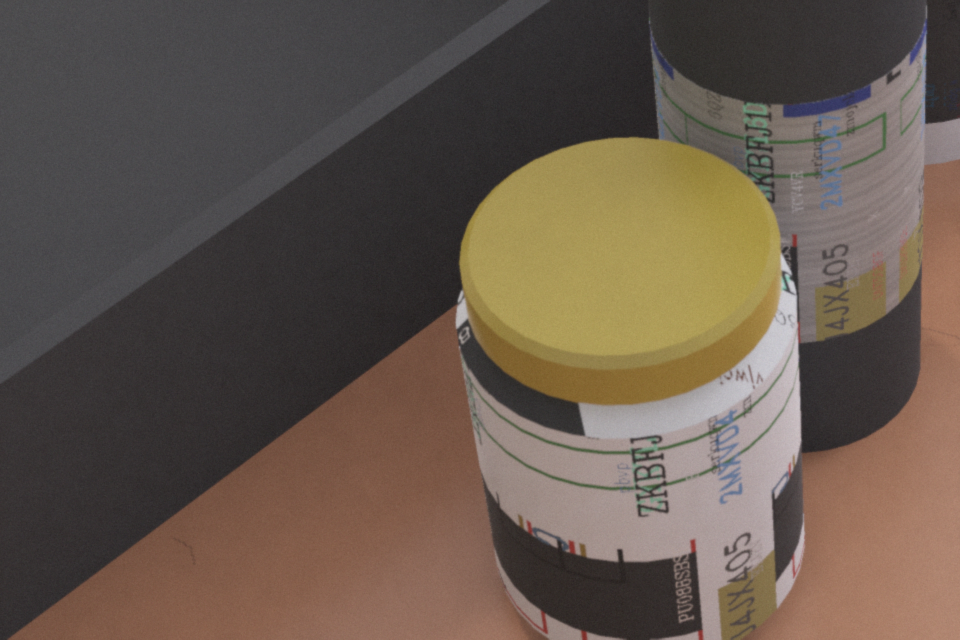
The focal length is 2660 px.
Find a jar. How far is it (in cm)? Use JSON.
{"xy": [635, 393], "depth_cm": 53.5}
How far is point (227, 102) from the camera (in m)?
0.748
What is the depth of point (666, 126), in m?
0.590
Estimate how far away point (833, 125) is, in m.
0.565
